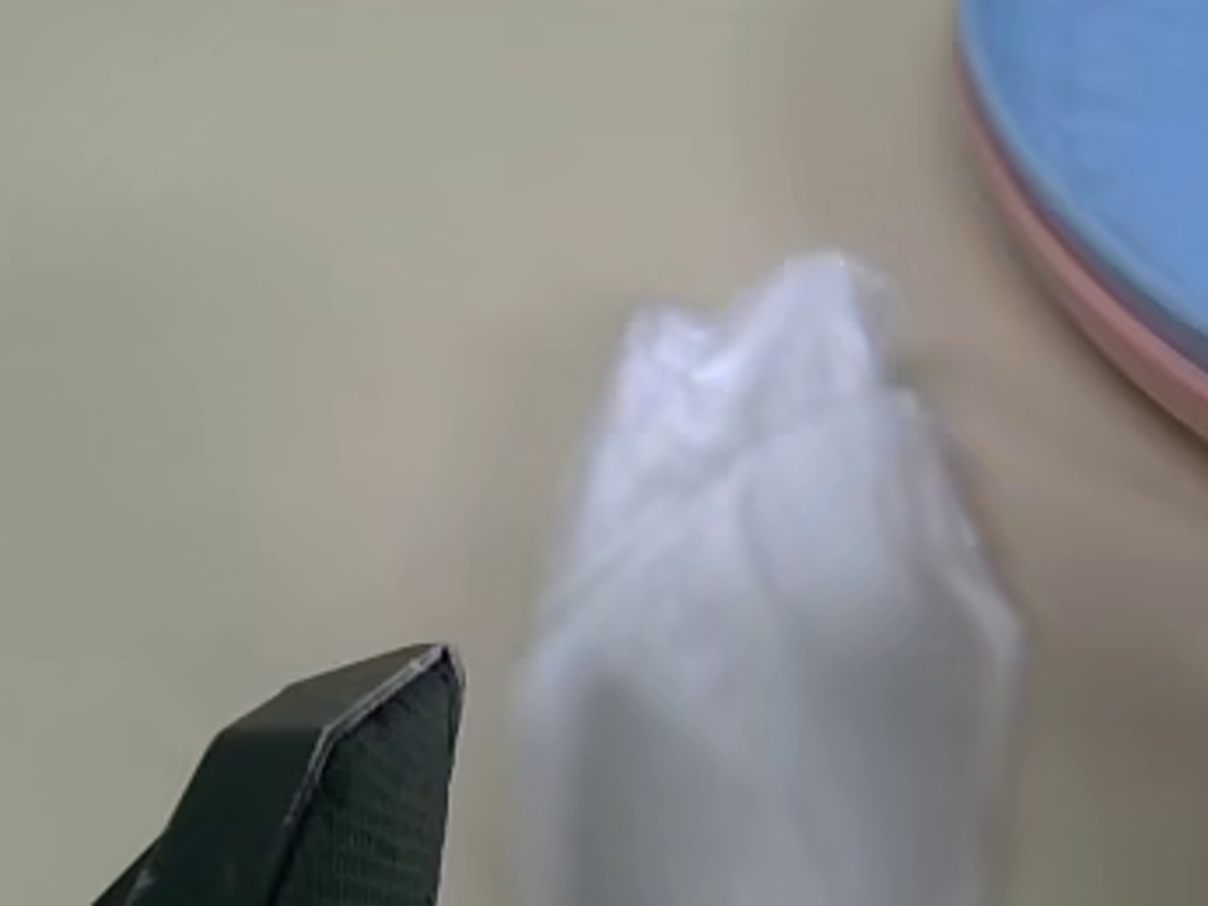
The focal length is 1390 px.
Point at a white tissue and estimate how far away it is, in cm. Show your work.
Pixel: (765, 690)
Edges: (542, 621), (1009, 693)
Span in the image = √((1009 - 542)² + (693 - 621)²) = 473 px
Real span ≈ 4.7 cm
Depth = focal length · real span / span in the image = 1390 · 4.7 / 473 = 13.8 cm
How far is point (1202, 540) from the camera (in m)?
0.160
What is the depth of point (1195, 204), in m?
0.186
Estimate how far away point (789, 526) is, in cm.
14.1
